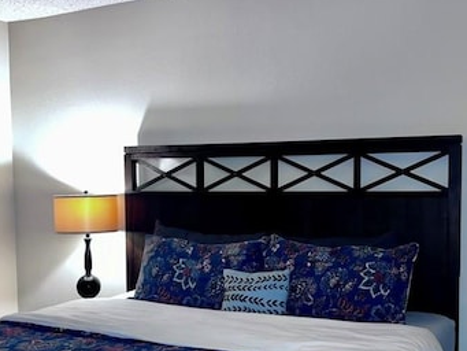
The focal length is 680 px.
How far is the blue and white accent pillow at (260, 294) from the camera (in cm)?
321.7
